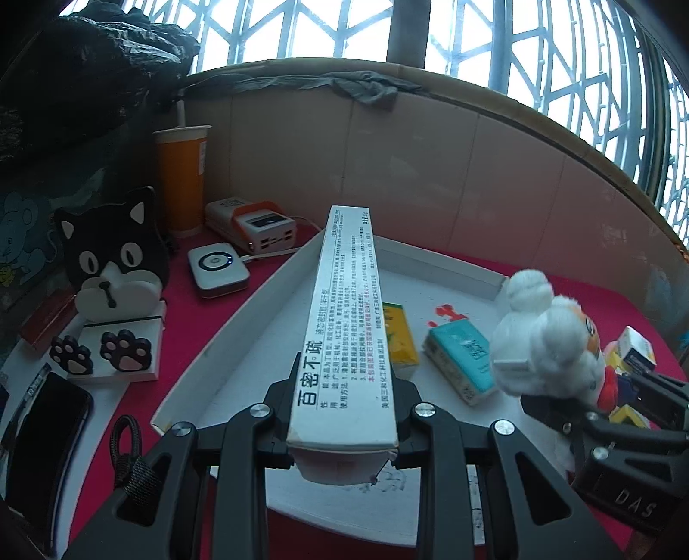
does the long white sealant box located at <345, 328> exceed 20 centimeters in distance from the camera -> no
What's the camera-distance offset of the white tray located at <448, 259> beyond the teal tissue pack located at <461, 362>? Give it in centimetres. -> approximately 13.0 centimeters
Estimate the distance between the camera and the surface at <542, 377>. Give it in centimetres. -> approximately 8.2 centimeters
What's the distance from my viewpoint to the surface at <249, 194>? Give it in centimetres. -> approximately 40.9 centimeters
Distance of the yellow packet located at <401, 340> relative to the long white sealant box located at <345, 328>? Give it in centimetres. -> approximately 11.4 centimeters
